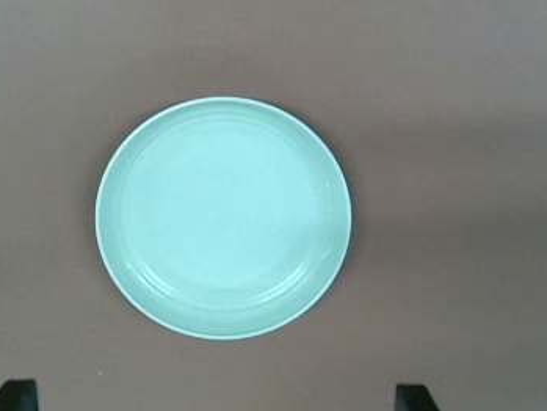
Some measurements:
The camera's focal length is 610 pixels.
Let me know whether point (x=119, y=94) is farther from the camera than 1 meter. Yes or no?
no
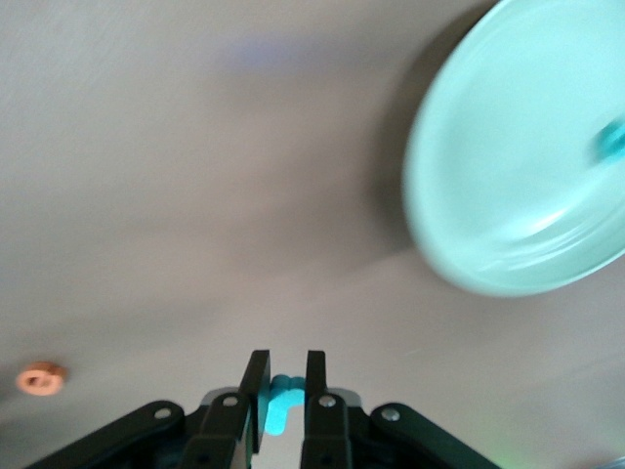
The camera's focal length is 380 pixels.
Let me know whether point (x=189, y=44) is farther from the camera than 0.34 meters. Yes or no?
no
